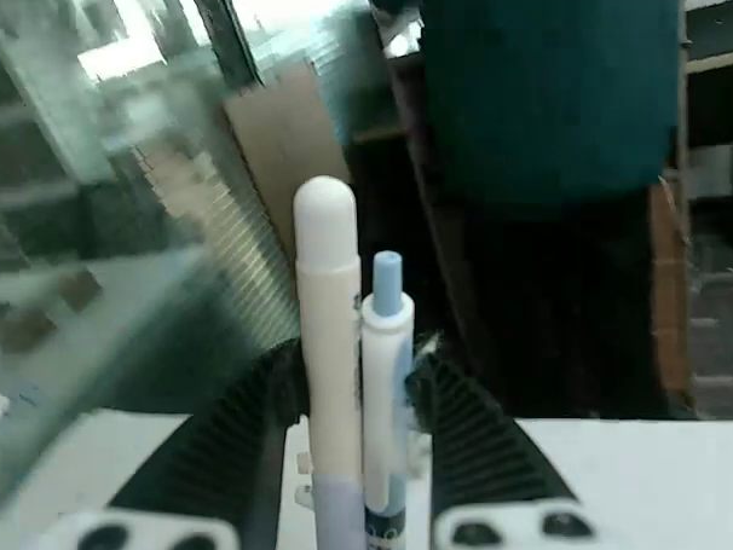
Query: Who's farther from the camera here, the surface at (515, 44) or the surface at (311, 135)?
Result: the surface at (311, 135)
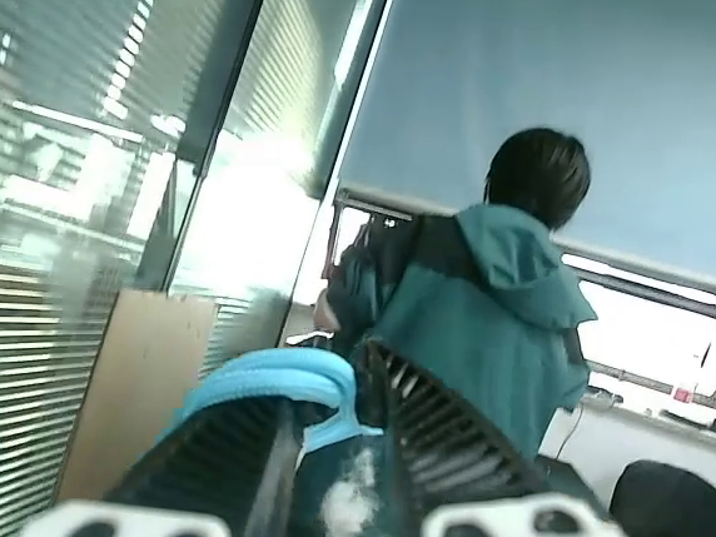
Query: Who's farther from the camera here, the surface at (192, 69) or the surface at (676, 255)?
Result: the surface at (676, 255)
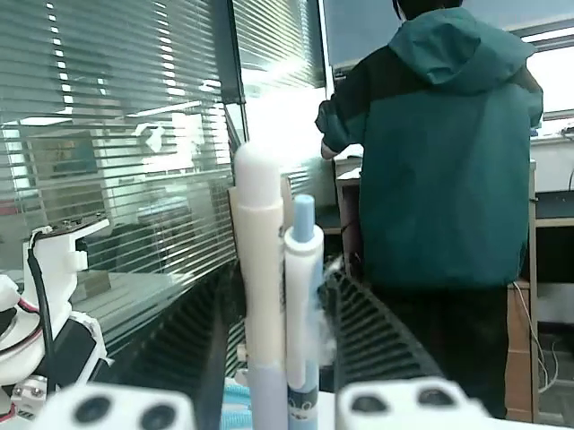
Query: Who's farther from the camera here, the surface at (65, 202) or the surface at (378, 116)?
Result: the surface at (378, 116)
